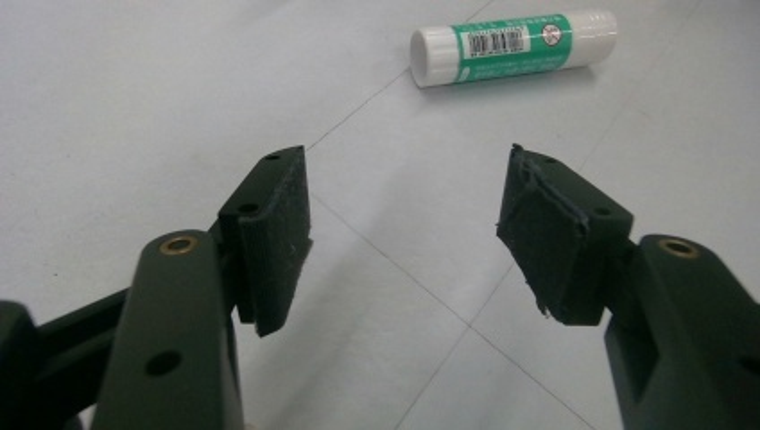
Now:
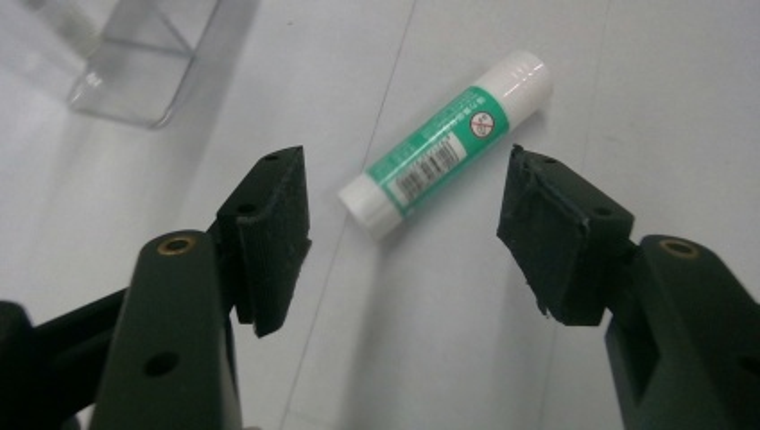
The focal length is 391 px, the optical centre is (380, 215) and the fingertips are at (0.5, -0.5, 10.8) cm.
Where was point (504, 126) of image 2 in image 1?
[567, 49]
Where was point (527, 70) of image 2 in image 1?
[602, 20]
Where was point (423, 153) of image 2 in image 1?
[498, 28]
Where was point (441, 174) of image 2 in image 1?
[504, 51]
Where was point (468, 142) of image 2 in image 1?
[536, 42]
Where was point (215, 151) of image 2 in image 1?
out of view
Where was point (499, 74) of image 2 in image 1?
[580, 14]
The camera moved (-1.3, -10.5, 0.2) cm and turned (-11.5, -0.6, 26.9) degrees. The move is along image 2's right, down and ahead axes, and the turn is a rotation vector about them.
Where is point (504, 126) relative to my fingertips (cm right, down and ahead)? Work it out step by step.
In image 1: (567, 49)
Lens distortion: small
Corrected for the turn = (567, 49) rotated by (11.5, 0.6, -26.9) degrees = (469, -134)
Shift in y = -134 - 126 = -260 px
Pixels from centre = -134 - 215 = -349 px
Depth = (focal length * move down - pixels from centre * move ahead) / shift = (391 * (-10.5) - (-349) * 0.2) / (-260) = (-4105.5 - (-69.8)) / (-260) = -4035.7 / (-260) = 15.5 cm
Right of the camera = (x - centre x) * depth / focal length = (504 - 380) * 15.5 / 391 = 4.9 cm
Down from the camera = (y - centre y) * depth / focal length = (126 - 215) * 15.5 / 391 = -3.5 cm
From the fingertips = (right, down, depth) - fingertips = (4.9, -3.5, 15.5) - (0.5, -0.5, 10.8) = (4.4, -3.0, 4.7) cm
Would closing now pinch that exact spot? no
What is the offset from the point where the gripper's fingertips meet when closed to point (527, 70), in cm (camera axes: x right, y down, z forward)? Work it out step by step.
In image 1: (602, 20)
Lens distortion: small
Corrected for the turn = (602, 20) rotated by (11.5, 0.6, -26.9) degrees = (493, -190)
Shift in y = -190 - 70 = -260 px
Pixels from centre = -190 - 215 = -405 px
Depth = (focal length * move down - pixels from centre * move ahead) / shift = (391 * (-10.5) - (-405) * 0.2) / (-260) = (-4105.5 - (-81)) / (-260) = -4024.5 / (-260) = 15.5 cm
Right of the camera = (x - centre x) * depth / focal length = (527 - 380) * 15.5 / 391 = 5.8 cm
Down from the camera = (y - centre y) * depth / focal length = (70 - 215) * 15.5 / 391 = -5.7 cm
From the fingertips = (right, down, depth) - fingertips = (5.8, -5.7, 15.5) - (0.5, -0.5, 10.8) = (5.3, -5.2, 4.7) cm
Would closing now pinch that exact spot? no
